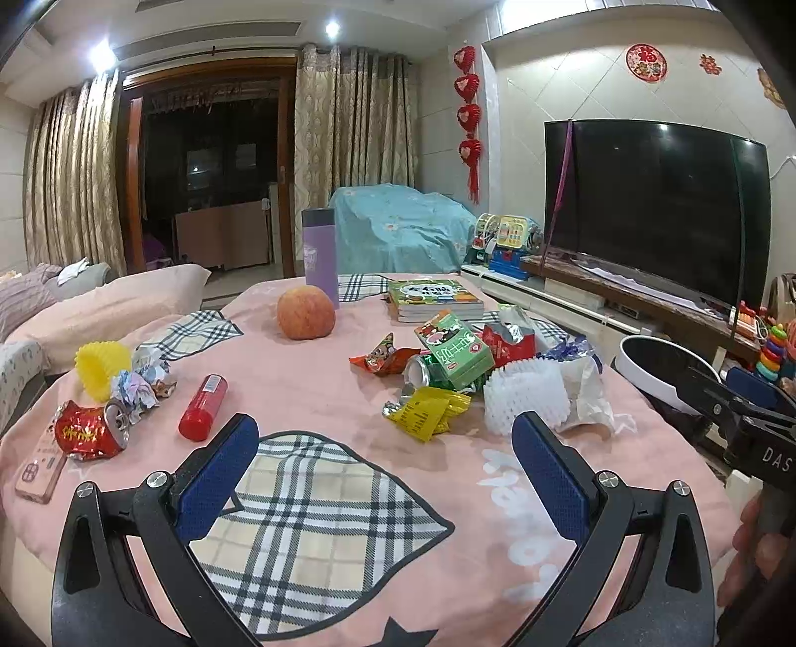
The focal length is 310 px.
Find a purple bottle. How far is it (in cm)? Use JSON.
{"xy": [319, 221], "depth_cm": 52.5}
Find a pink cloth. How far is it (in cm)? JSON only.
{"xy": [274, 385], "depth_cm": 34.7}
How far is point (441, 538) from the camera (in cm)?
17.0
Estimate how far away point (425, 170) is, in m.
2.537
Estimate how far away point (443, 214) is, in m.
1.880
